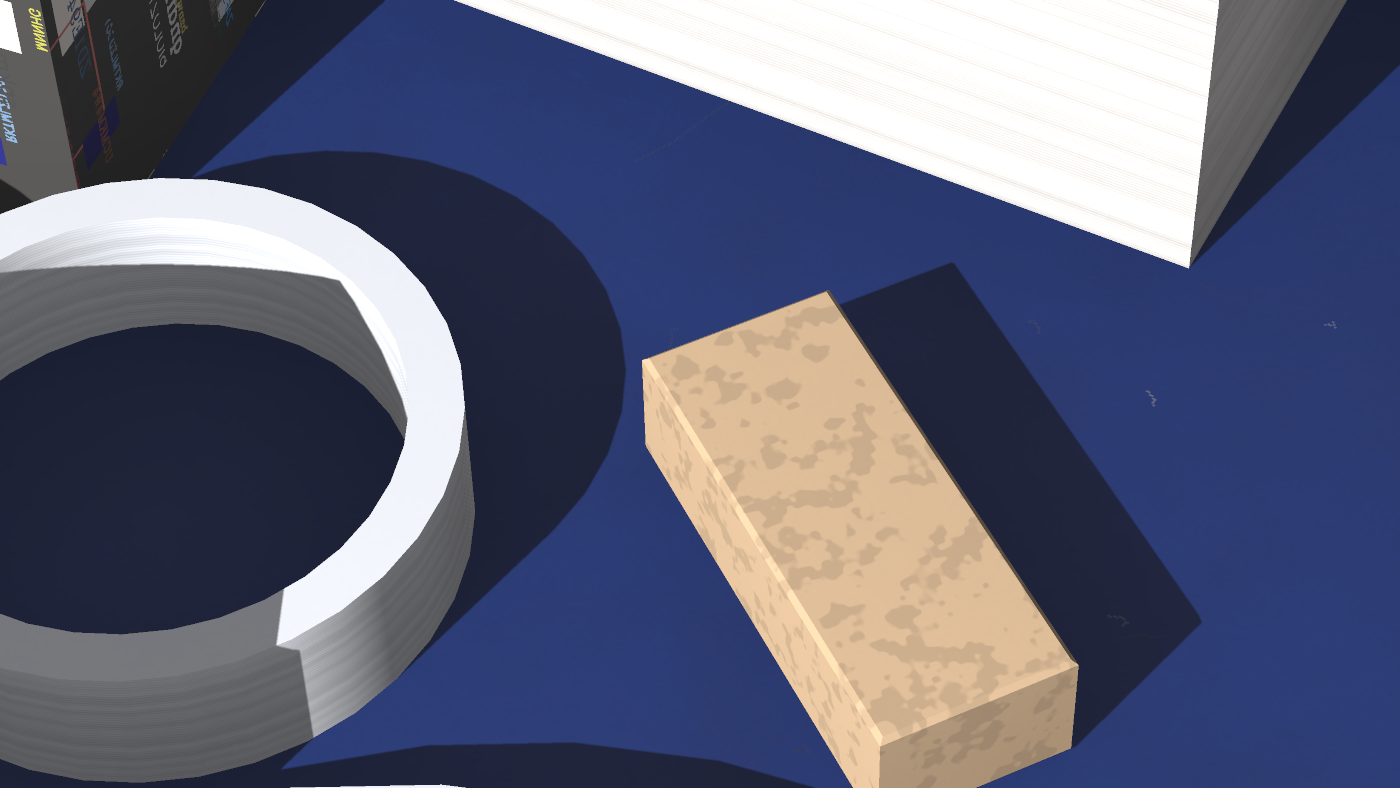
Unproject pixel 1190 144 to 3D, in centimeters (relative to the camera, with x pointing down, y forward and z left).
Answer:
(-3.7, 60.0, -7.2)

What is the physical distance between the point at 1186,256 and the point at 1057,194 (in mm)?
22

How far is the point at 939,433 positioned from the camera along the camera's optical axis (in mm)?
600

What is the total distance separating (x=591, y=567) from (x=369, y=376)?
0.047 meters

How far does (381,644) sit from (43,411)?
0.246ft

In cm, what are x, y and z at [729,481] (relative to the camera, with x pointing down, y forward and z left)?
(1.2, 56.8, -0.4)

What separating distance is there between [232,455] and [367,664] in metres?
0.051

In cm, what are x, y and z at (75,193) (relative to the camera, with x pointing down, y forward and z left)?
(-3.0, 60.1, 9.2)

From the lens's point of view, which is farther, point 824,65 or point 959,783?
point 824,65

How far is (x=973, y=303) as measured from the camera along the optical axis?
0.616m

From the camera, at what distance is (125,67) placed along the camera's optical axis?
2.016 feet

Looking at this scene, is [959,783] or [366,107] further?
[366,107]

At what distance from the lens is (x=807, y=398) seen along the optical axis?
577mm

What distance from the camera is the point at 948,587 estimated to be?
1.823 feet

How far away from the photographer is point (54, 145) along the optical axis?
60.5cm

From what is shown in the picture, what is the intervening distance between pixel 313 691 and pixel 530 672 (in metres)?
0.033

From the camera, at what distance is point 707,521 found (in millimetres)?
581

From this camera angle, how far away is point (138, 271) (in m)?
0.607

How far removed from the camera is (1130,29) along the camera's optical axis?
589mm

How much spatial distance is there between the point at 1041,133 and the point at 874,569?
0.089 metres
